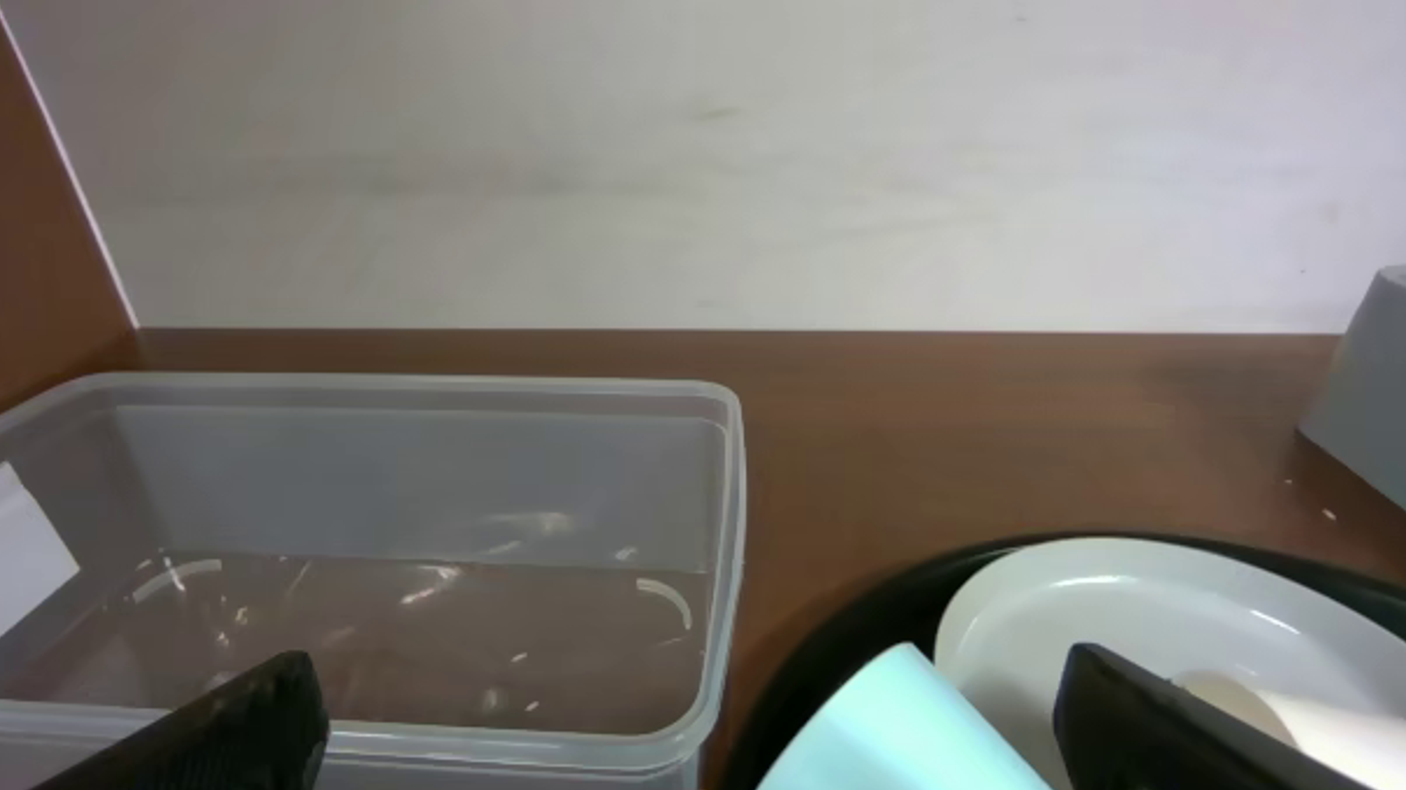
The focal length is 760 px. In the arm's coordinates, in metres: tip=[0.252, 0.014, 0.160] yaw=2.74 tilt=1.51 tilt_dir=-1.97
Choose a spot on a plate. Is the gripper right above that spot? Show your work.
Plate: at (1164, 602)
Going straight down, the gripper lands: below the image
Error right in the image ≈ 0.203 m
Error up in the image ≈ 0.184 m
Image right, in the arm's axes = (cos(yaw), sin(yaw)) = (cos(2.74), sin(2.74)) = (-0.920, 0.391)
Image up, in the arm's axes = (-sin(yaw), cos(yaw)) = (-0.391, -0.920)
Move = error right * image right + error up * image up = 0.203 * (-0.920, 0.391) + 0.184 * (-0.391, -0.920) = (-0.259, -0.090) m
Goal = tip + move = (0.252, 0.014) + (-0.259, -0.090) = (-0.007, -0.076) m
Distance to move = sqrt((-0.259)^2 + (-0.090)^2) = 0.274 m
Lined up (within 0.02 m)? 0.274 >= 0.02, so no
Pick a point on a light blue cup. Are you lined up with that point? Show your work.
Light blue cup: at (898, 770)
Going straight down, the gripper lands: below the image
Error right in the image ≈ 0.051 m
Error up in the image ≈ 0.060 m
Image right, in the arm's axes = (cos(yaw), sin(yaw)) = (cos(2.74), sin(2.74)) = (-0.920, 0.391)
Image up, in the arm's axes = (-sin(yaw), cos(yaw)) = (-0.391, -0.920)
Move = error right * image right + error up * image up = 0.051 * (-0.920, 0.391) + 0.060 * (-0.391, -0.920) = (-0.070, -0.035) m
Goal = tip + move = (0.252, 0.014) + (-0.070, -0.035) = (0.182, -0.021) m
Distance to move = sqrt((-0.070)^2 + (-0.035)^2) = 0.078 m
Lined up (within 0.02 m)? 0.078 >= 0.02, so no
